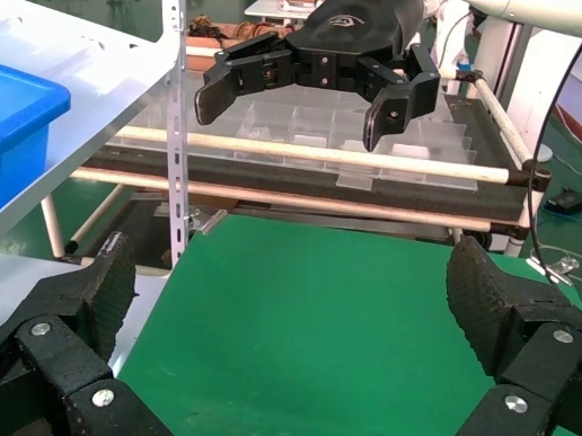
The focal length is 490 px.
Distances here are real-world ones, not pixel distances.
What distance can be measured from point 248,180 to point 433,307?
0.49 metres

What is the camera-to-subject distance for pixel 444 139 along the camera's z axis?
1.14m

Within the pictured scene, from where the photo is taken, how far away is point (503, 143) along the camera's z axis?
45.26 inches

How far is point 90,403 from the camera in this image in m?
0.08

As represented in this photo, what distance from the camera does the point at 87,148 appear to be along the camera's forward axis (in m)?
0.41

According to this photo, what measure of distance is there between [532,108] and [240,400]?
1.34 meters

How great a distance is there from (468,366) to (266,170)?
0.59 m

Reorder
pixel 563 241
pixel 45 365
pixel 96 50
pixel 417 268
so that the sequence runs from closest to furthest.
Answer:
pixel 45 365, pixel 96 50, pixel 417 268, pixel 563 241

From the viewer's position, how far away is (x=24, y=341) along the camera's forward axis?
10.0cm

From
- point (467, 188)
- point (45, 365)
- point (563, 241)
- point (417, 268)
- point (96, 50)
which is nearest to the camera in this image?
point (45, 365)

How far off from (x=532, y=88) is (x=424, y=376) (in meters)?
1.25

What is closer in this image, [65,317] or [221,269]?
[65,317]

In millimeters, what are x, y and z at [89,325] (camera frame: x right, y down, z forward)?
(-49, 26, 117)

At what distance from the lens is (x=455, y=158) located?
106.2 centimetres

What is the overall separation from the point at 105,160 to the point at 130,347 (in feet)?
1.71

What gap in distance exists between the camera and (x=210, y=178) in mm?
1054

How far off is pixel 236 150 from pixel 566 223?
212.9cm

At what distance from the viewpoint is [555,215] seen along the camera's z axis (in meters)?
2.59

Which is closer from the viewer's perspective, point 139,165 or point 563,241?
point 139,165

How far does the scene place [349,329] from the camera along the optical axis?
0.66 meters

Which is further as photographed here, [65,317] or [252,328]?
[252,328]

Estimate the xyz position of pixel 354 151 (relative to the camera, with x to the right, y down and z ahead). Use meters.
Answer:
(0.127, -0.134, 0.999)

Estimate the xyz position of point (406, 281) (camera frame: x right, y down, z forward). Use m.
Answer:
(0.174, 0.096, 0.750)
